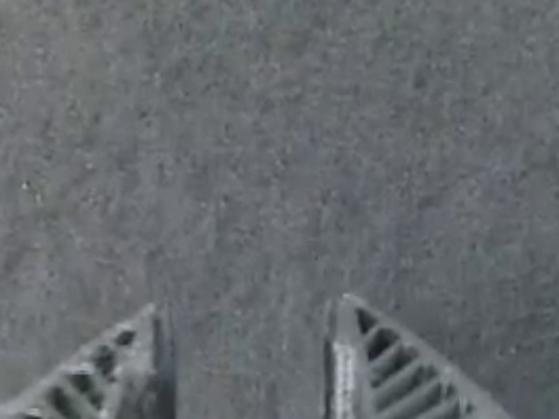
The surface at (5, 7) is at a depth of 22.3cm.
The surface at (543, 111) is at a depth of 20.7cm.
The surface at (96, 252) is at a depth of 19.9cm.
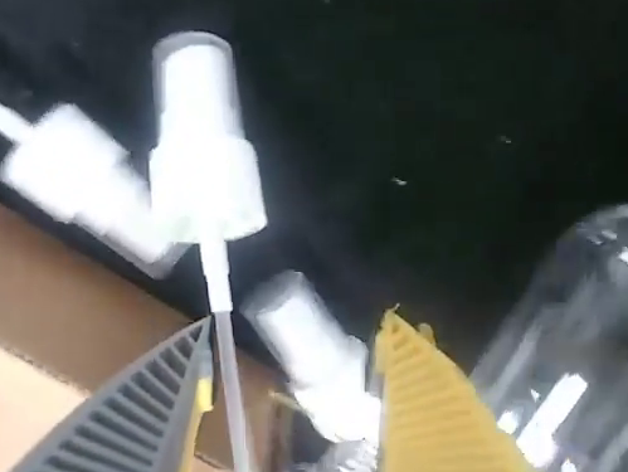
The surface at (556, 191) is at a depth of 16.1cm.
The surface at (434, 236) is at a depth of 17.0cm.
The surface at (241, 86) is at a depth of 17.1cm.
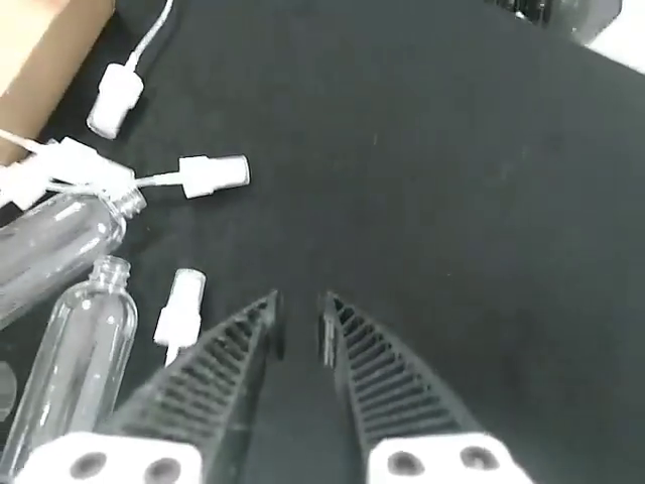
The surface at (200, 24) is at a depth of 32.9cm.
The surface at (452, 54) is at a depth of 36.3cm.
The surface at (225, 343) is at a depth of 11.5cm.
